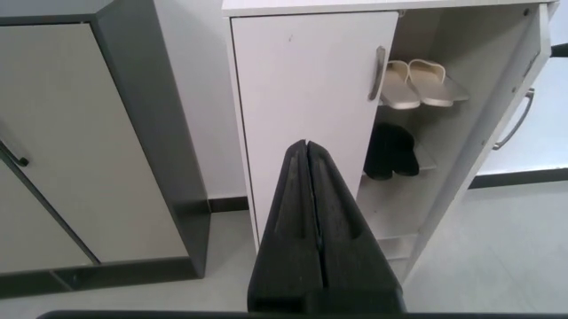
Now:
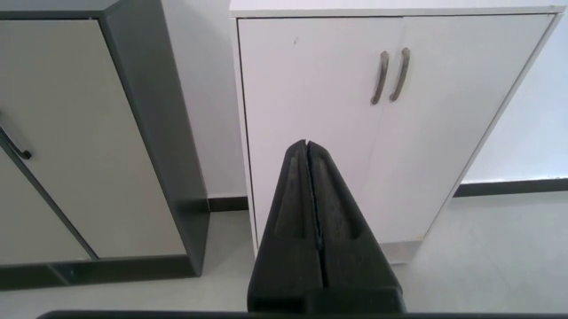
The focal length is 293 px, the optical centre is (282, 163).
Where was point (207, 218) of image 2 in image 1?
[208, 219]
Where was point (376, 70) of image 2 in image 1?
[373, 66]
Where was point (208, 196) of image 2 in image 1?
[208, 197]
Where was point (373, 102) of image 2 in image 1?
[370, 98]
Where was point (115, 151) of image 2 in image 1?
[113, 156]
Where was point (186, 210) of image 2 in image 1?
[187, 212]
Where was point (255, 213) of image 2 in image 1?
[255, 213]
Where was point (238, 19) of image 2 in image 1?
[231, 18]
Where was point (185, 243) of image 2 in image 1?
[186, 245]
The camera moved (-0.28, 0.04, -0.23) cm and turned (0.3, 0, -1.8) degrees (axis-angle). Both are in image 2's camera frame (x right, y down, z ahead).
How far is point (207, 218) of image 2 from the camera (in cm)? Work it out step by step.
In image 1: (208, 219)
Lens distortion: small
Corrected for the turn = (208, 219) rotated by (-0.3, 0, 1.8) degrees = (206, 218)
Parallax in x = 206 − 207 = -1 px, too small to triangulate
Estimated depth ≈ 107.4 cm
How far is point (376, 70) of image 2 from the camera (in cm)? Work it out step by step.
In image 1: (373, 66)
Lens distortion: small
Corrected for the turn = (373, 66) rotated by (-0.3, 0, 1.8) degrees = (376, 71)
Parallax in y = 71 − 70 = 1 px, too small to triangulate
Estimated depth ≈ 50.7 cm
